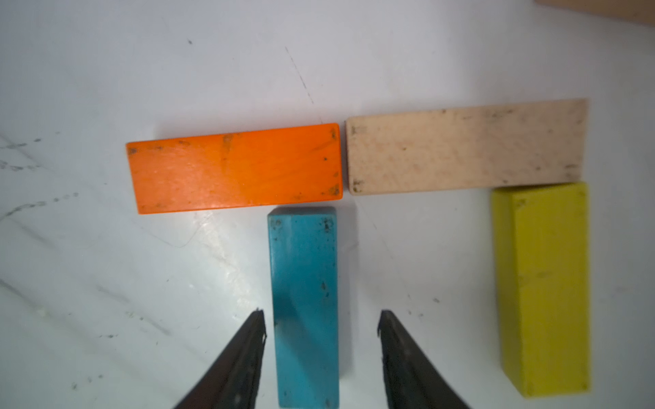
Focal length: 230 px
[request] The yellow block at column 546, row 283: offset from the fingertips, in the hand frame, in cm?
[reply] 9.3 cm to the right, 1.5 cm up, 0.8 cm forward.
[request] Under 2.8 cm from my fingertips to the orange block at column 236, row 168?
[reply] No.
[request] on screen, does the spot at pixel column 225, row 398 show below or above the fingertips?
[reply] Below.
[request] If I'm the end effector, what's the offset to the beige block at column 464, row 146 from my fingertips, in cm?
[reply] 5.2 cm to the right, 6.6 cm up, 2.1 cm forward.
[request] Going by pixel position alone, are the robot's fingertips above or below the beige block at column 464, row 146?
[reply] Below.
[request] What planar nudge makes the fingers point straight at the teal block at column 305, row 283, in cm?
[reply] 0.7 cm to the left, 1.5 cm up.
